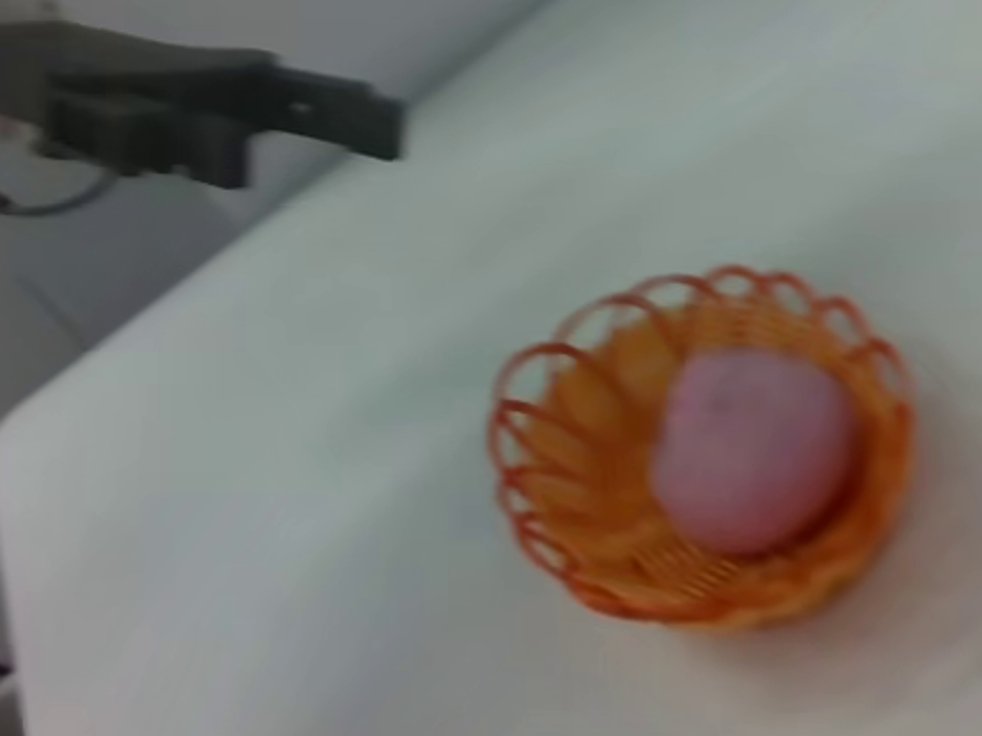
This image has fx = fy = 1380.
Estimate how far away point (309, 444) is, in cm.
72.6
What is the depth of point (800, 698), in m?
0.46
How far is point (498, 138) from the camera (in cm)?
87.9
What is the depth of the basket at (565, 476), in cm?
53.2
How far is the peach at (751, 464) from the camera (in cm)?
50.2
